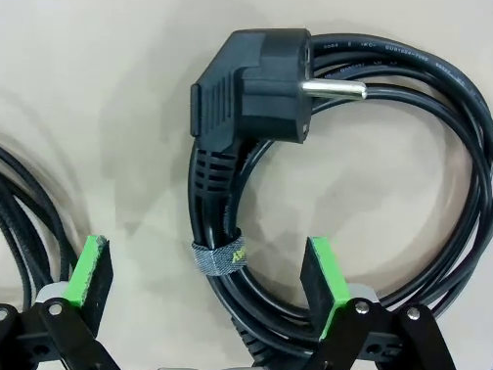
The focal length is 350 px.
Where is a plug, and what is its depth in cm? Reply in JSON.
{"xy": [255, 91], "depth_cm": 9.9}
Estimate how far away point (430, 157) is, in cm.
13.4
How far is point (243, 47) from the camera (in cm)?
10.1
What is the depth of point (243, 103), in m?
0.102
